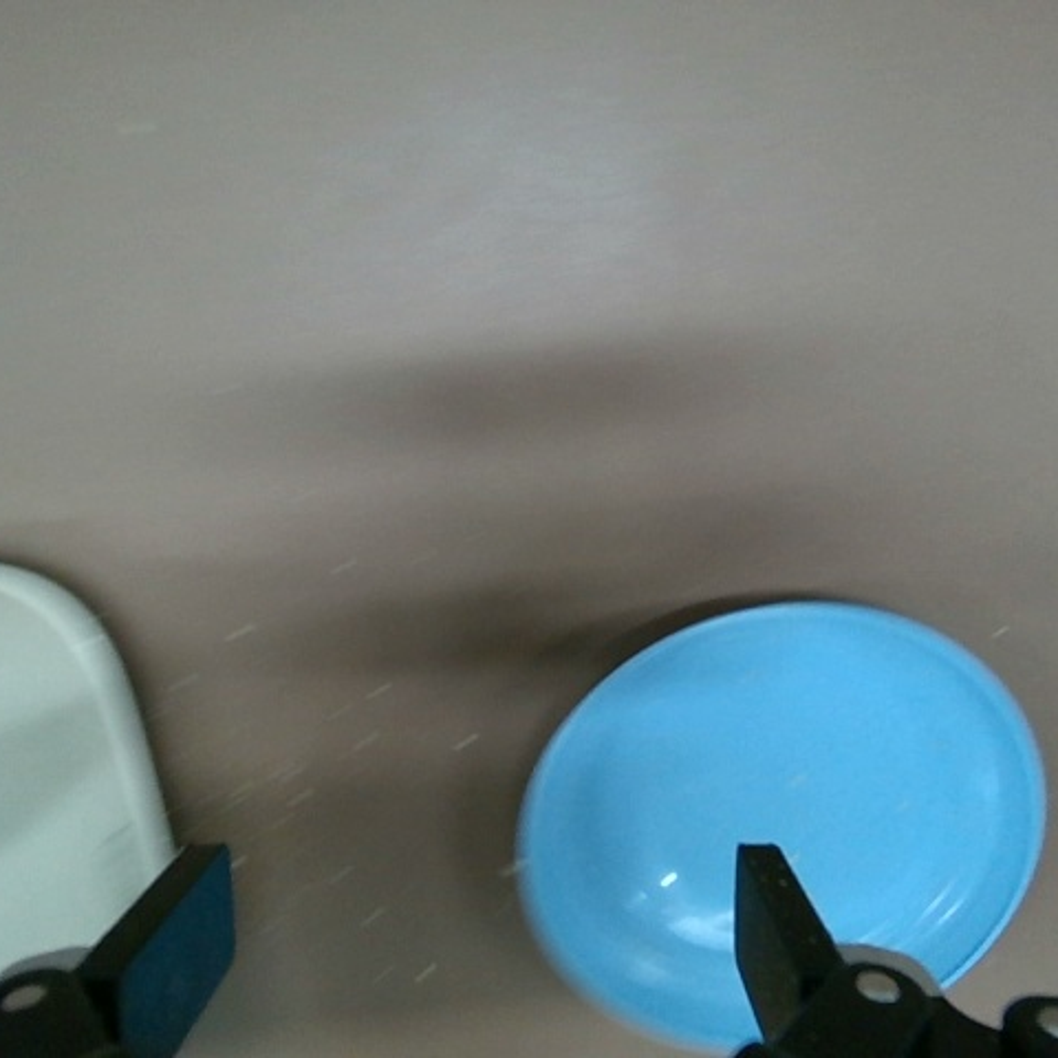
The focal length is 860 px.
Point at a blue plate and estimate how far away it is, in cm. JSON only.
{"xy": [834, 732], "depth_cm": 33.4}
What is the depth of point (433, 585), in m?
0.322
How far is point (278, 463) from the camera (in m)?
0.309
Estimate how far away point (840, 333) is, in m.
0.297
